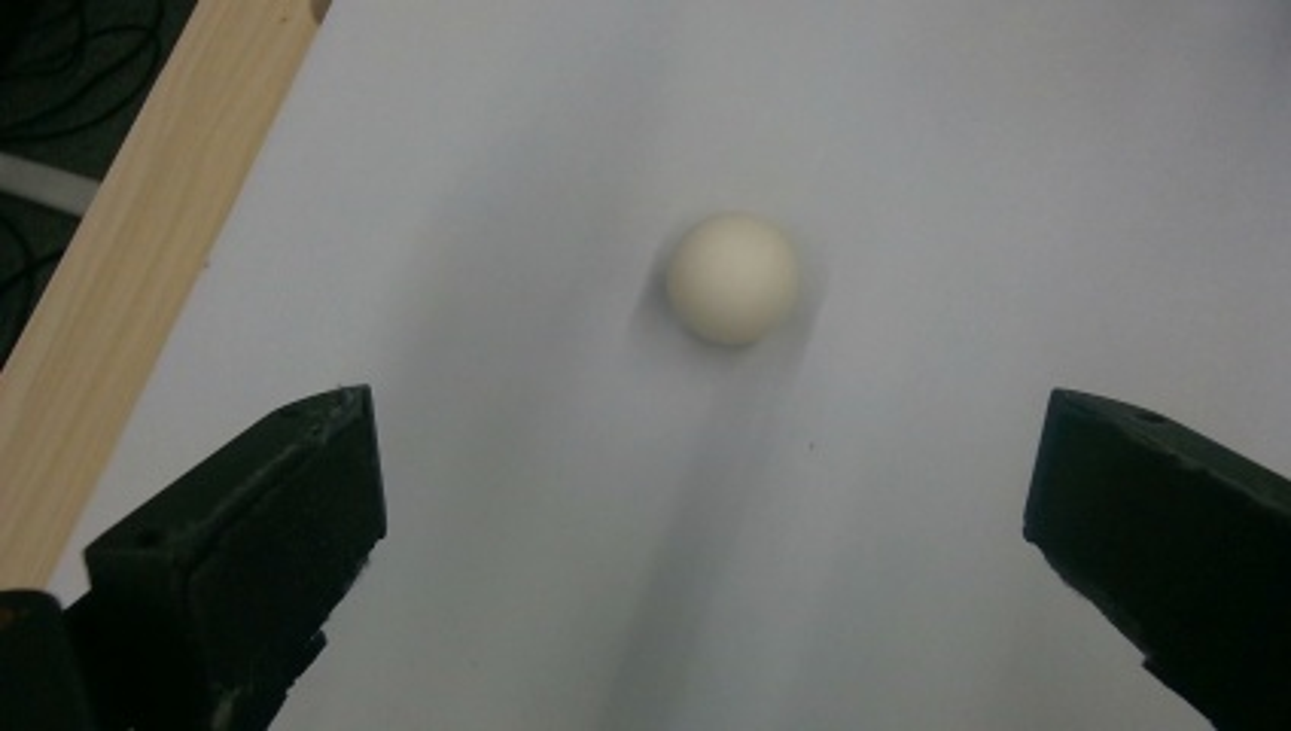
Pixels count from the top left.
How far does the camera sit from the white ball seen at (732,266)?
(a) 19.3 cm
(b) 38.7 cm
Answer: a
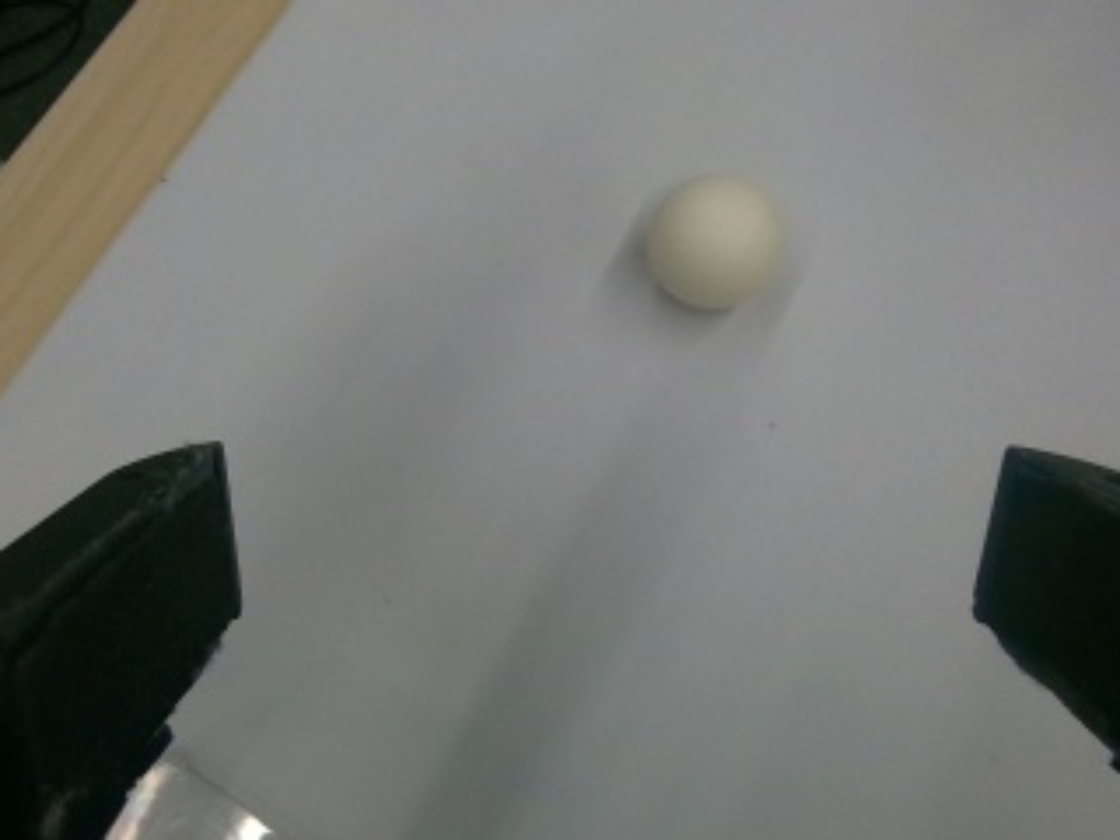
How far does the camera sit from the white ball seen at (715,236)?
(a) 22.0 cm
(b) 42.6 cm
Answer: a
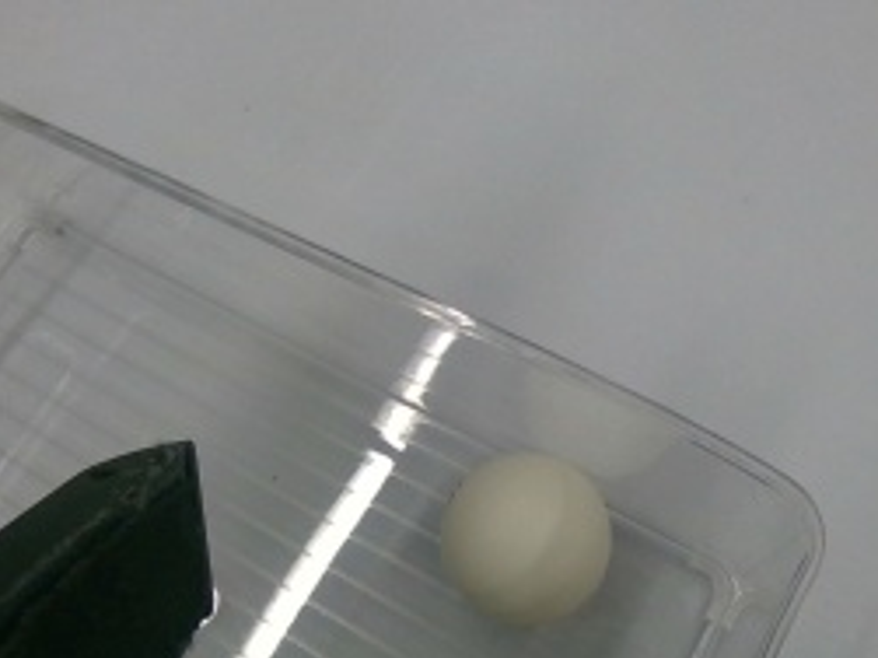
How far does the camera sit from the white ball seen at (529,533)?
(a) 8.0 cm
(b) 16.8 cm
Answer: b
